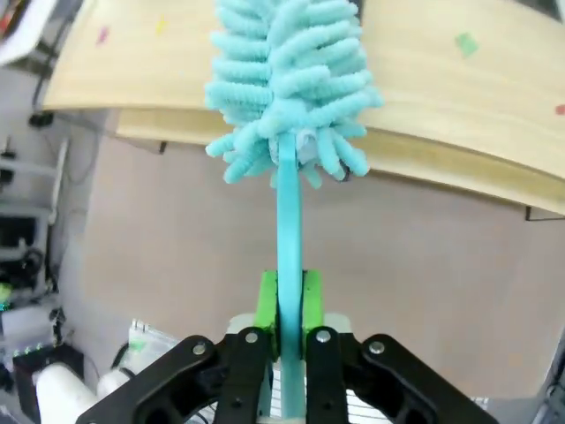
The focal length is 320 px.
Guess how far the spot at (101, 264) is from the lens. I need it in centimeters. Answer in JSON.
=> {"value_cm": 71.1}
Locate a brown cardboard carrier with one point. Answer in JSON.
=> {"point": null}
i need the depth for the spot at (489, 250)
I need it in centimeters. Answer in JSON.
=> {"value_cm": 53.1}
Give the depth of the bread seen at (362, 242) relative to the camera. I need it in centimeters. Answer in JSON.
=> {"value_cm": null}
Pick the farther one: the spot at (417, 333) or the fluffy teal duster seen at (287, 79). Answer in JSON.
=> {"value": "spot at (417, 333)"}
